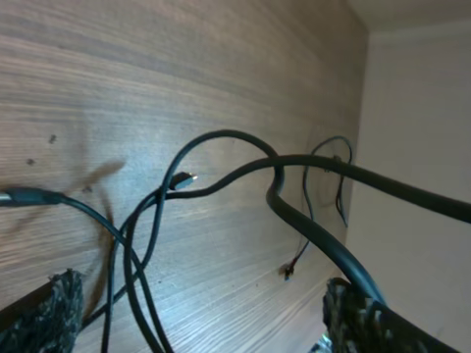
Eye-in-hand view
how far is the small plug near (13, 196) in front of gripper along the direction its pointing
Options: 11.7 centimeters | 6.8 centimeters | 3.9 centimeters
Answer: 11.7 centimeters
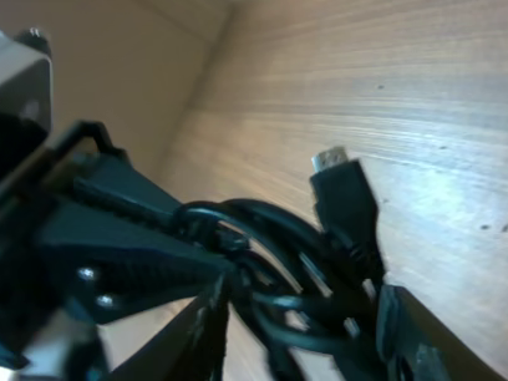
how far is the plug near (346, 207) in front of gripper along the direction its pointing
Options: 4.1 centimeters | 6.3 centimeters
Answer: 4.1 centimeters
